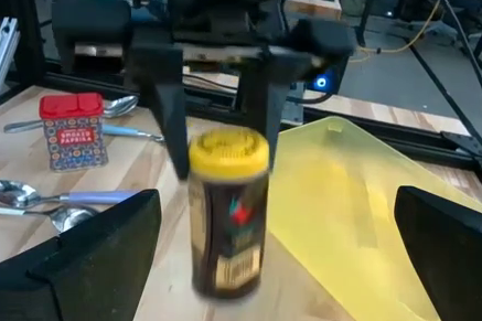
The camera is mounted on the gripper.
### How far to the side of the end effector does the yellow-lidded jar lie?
Left 25 mm.

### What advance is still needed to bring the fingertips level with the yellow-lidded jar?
84 mm.

